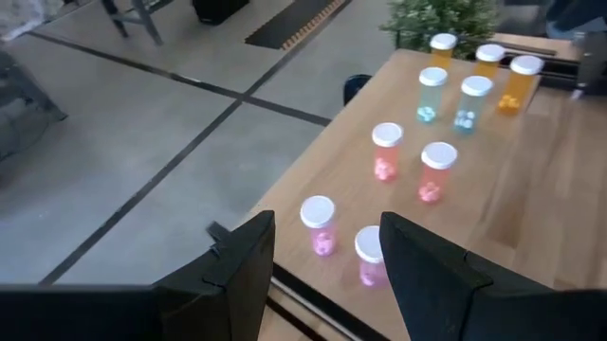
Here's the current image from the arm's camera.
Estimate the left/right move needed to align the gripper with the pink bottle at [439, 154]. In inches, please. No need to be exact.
From here, 4 in right.
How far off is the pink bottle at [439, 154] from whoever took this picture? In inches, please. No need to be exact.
About 10 in.
